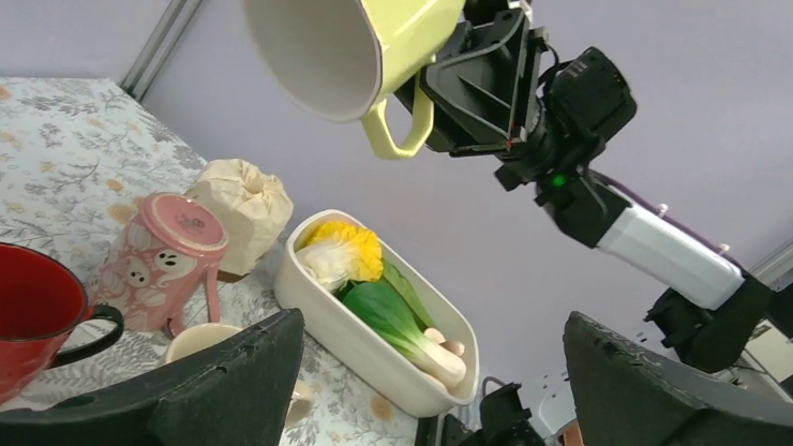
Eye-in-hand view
Prompt: If the two objects were actually the same size, which would look bigger in the image, the yellow mug seen at [344, 48] or the handle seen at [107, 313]?
Response: The yellow mug.

Prompt: Cutting a strip off one side of this photo to lose the pink mug seen at [167, 251] but keep the yellow mug seen at [344, 48], which side should I cut, left or right?
Response: Left.

Prompt: Suppose the picture is spun 180°: on which side of the pink mug seen at [167, 251] does the yellow mug seen at [344, 48] land, left or right?
Response: Left.

Prompt: If the gripper moved a little to the left in this view, would it get closer to the handle?
Response: Yes.

Prompt: To shift a digital zoom from framing the cream illustrated mug seen at [189, 338] to framing the red mug seen at [34, 306], which horizontal direction must the view pan in the image, left or right?
Response: Left.

Prompt: I want a half-size crop that includes the handle. Which half do I discard, left or right?
Response: Right.

